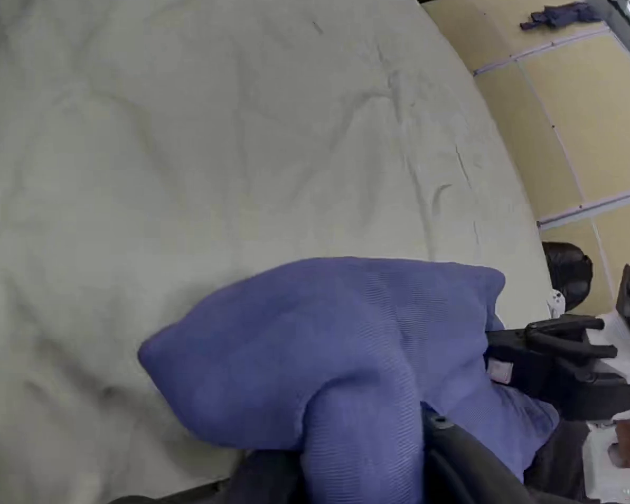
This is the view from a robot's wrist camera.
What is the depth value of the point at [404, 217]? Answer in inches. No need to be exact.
Maybe 8 inches.
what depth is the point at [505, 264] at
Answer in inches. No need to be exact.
15 inches from the camera.
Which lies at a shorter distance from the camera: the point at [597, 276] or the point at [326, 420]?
Looks like the point at [326, 420].
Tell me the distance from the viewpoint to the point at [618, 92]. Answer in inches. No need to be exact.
Somewhere near 32 inches.
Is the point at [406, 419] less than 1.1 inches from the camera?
No.
